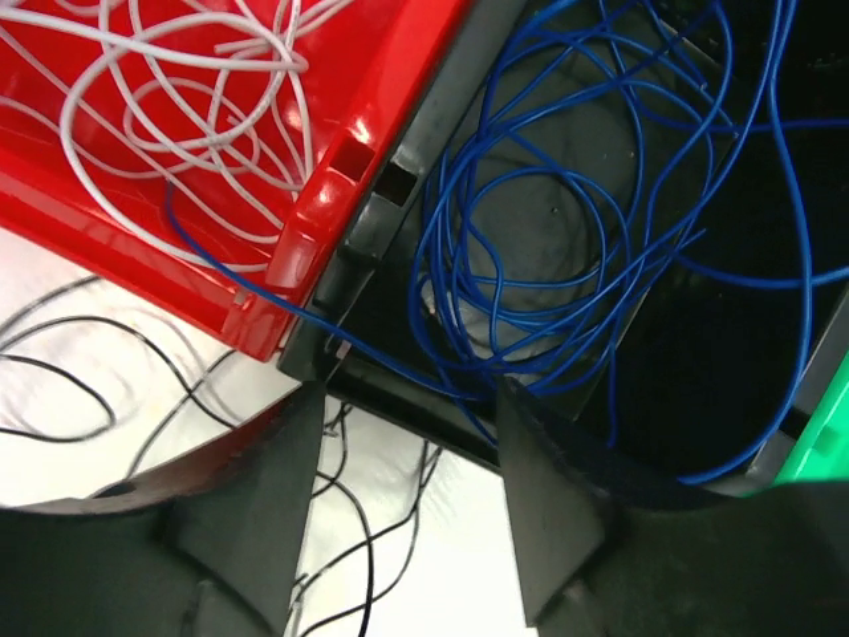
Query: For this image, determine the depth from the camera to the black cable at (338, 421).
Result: 7.6 in
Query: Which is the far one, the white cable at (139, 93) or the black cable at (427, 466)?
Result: the black cable
